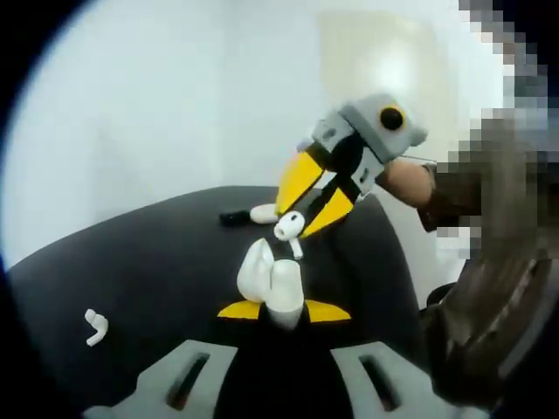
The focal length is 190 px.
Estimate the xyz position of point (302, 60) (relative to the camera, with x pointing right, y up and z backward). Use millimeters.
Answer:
(75, 656, -580)

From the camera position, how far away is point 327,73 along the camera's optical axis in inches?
22.63

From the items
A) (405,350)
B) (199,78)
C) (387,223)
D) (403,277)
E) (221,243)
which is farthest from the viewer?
(199,78)

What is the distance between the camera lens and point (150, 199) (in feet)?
1.744

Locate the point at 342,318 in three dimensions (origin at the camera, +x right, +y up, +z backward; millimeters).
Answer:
(29, -52, -79)

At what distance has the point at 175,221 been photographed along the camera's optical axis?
0.339 meters

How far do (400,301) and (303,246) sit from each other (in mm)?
138

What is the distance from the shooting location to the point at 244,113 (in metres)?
0.746

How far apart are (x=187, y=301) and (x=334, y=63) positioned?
2.813 ft

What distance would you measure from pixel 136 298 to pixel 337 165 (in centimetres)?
23.1

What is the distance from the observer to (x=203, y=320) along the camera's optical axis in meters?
0.110

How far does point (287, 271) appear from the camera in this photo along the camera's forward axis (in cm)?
11.3

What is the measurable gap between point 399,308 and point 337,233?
164 mm

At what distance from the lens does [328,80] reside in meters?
0.585

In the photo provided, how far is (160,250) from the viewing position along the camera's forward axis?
21.4cm

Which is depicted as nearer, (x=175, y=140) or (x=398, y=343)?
(x=398, y=343)

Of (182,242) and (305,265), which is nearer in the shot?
(305,265)
